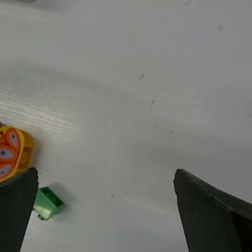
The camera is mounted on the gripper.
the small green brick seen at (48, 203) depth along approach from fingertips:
3.4cm
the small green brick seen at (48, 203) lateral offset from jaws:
Left by 6.6cm
